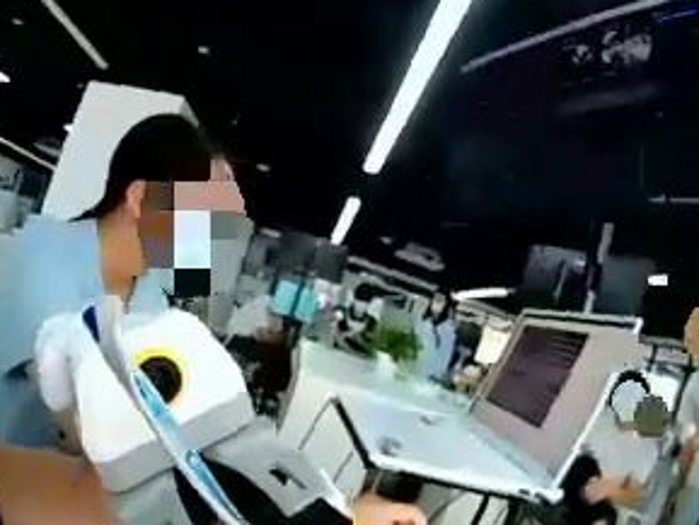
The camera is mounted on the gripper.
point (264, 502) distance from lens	18.0 centimetres
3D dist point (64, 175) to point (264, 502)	480.4 centimetres
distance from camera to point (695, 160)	53.3 centimetres
